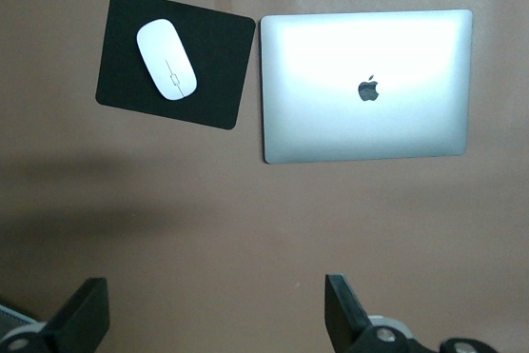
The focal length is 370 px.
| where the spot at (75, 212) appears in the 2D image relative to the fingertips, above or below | above |
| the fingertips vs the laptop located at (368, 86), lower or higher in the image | lower |
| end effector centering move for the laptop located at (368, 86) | 19 centimeters right, 11 centimeters up |
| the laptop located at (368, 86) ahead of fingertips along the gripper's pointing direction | 38 centimeters |
